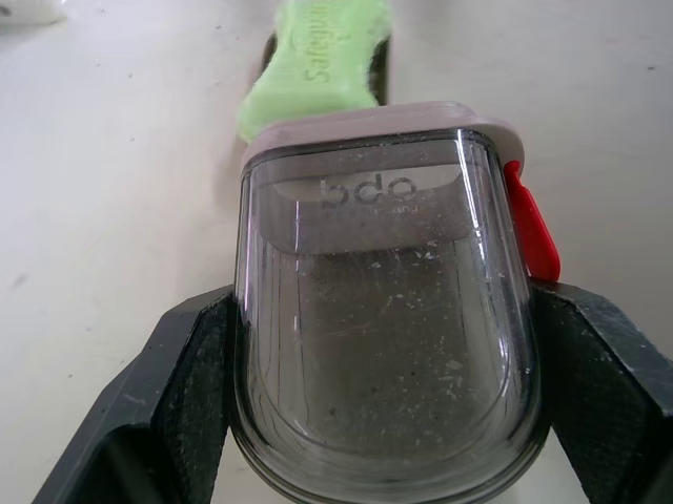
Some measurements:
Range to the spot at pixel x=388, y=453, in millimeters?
74 mm.
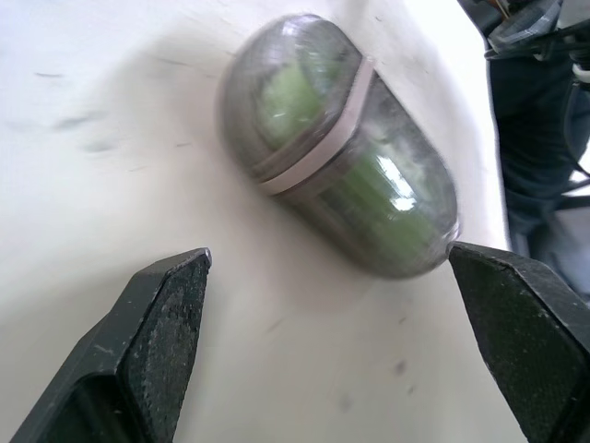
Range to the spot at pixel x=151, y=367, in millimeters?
64 mm.
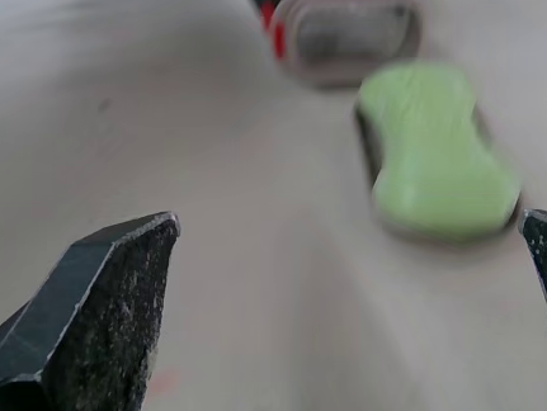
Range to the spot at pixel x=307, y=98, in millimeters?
251 mm.
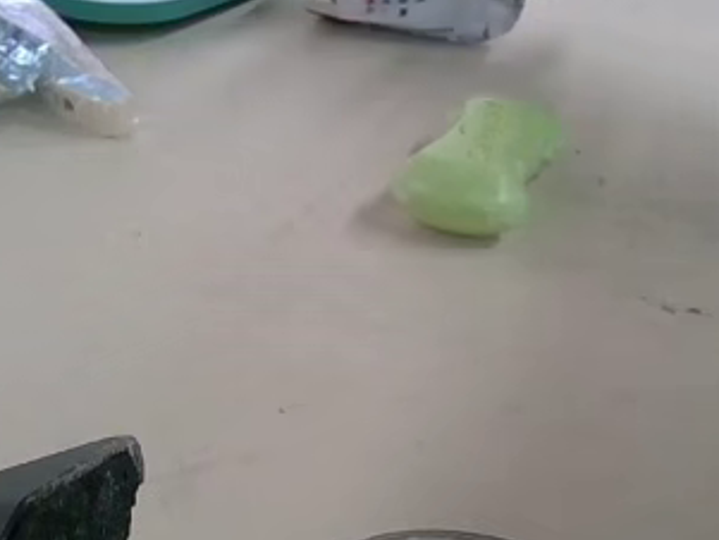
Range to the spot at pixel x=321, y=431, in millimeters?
246 mm.
